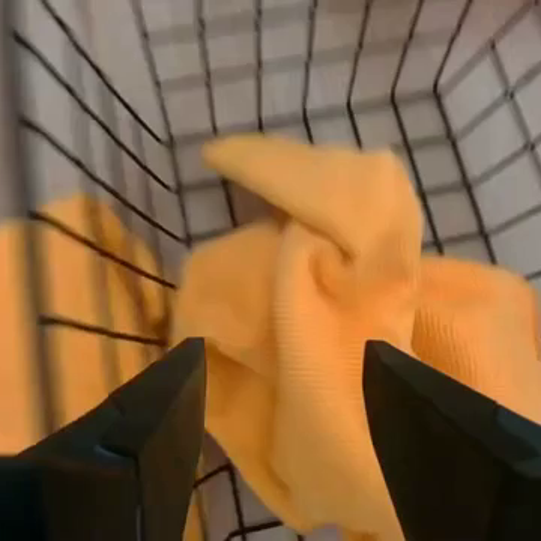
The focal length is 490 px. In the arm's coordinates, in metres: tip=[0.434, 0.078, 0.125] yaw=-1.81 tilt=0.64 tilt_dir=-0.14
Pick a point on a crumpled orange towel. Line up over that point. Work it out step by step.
Crumpled orange towel: at (331, 256)
Spot straight below the gripper: (286, 374)
Gap right in the picture ≈ 0.016 m
Gap up in the picture ≈ 0.041 m
Picture right, in the arm's axes = (cos(yaw), sin(yaw)) = (cos(-1.81), sin(-1.81)) = (-0.237, -0.972)
Picture up, in the arm's axes = (-sin(yaw), cos(yaw)) = (0.972, -0.237)
Move = gap right × picture right + gap up × picture up = 0.016 × (-0.237, -0.972) + 0.041 × (0.972, -0.237) = (0.036, -0.025) m
Target = tip + move = (0.434, 0.078) + (0.036, -0.025) = (0.470, 0.053) m
Length of the move = √(0.036² + (-0.025)²) = 0.044 m
Already lined up (within 0.02 m)? 0.044 ≥ 0.02, so no
